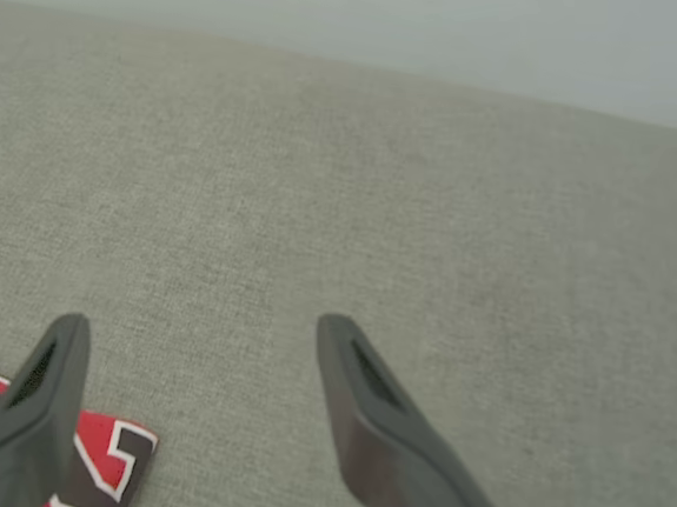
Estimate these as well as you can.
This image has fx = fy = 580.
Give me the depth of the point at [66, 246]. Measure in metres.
Roughly 0.247 m.
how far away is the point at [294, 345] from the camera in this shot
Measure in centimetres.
Estimated at 23.8 cm.
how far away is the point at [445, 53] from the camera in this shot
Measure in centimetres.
58.1 cm from the camera.
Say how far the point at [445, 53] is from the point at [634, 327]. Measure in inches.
My estimate is 14.4 in.
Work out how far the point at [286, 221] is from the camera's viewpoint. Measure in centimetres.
Approximately 28.6 cm.
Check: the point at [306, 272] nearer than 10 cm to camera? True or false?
false
